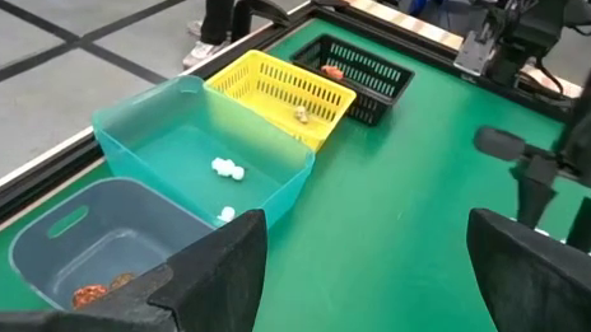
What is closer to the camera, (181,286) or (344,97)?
(181,286)

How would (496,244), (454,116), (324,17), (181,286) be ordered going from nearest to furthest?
(181,286) < (496,244) < (454,116) < (324,17)

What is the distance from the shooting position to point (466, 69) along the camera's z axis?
728 millimetres

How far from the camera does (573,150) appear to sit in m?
0.314

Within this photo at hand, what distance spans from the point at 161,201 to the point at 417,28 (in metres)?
0.690

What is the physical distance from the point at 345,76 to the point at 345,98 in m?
0.134

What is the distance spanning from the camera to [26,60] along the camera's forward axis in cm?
176.1

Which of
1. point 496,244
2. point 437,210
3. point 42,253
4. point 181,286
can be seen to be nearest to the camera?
point 181,286

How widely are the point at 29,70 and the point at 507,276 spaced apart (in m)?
2.013

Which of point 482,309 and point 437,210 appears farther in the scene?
point 437,210

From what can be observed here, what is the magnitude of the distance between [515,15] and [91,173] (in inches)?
25.05

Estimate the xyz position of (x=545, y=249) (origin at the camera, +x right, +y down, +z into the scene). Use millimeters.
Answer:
(48, 16, 76)

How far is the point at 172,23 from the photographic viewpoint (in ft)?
7.339

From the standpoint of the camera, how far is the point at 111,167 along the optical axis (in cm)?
42.1

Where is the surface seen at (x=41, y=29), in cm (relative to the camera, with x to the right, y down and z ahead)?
(-115.5, -62.4, 195.5)

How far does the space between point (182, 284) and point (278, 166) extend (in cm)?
40.0

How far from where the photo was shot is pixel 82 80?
68.50 inches

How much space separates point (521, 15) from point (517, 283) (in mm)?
662

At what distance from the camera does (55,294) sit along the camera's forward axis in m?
0.340

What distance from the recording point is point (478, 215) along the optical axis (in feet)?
0.321

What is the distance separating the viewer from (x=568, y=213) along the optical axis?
52.8 centimetres

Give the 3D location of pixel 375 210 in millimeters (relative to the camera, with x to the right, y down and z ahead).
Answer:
(93, 52, 475)

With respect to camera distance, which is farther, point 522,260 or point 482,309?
point 482,309
